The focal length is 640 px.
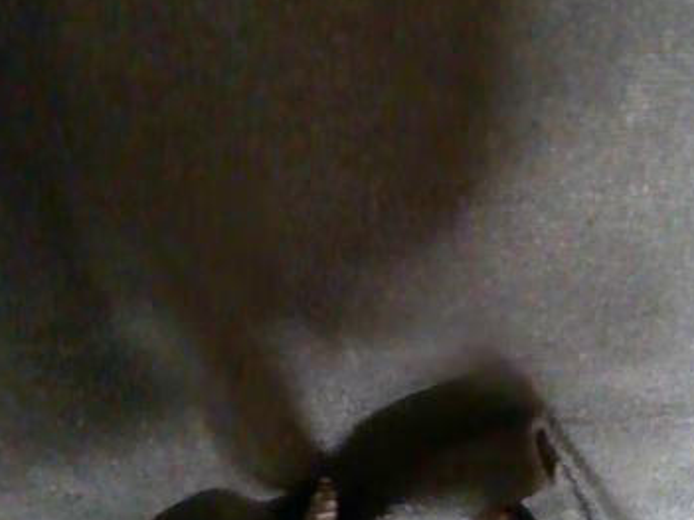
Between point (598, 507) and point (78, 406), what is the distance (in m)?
0.079

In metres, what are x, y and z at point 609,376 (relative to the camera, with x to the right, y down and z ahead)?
(0.036, 0.016, 0.085)

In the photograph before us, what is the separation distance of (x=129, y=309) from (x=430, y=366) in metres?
0.038

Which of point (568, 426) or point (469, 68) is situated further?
point (568, 426)

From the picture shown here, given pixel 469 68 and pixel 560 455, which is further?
pixel 560 455

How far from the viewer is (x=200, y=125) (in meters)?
0.070

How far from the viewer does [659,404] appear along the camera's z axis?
0.289 feet

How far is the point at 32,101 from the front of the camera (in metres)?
0.068

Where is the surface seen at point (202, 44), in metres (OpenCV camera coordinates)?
(-0.014, -0.021, 0.065)

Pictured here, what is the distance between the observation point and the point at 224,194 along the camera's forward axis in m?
0.074

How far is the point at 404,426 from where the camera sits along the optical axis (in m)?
0.090

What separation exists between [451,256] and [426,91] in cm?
2.0

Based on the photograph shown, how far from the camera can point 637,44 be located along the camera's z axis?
6.3 centimetres

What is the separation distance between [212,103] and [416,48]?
0.022 metres

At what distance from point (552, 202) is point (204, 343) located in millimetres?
46

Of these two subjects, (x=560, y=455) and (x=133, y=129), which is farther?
(x=560, y=455)

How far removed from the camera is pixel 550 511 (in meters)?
0.097

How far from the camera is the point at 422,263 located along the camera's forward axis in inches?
3.01

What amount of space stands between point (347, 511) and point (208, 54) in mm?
67

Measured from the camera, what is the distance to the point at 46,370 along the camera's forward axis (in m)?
0.084

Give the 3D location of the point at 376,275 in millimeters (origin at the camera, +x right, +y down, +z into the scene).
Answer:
(4, 2, 78)
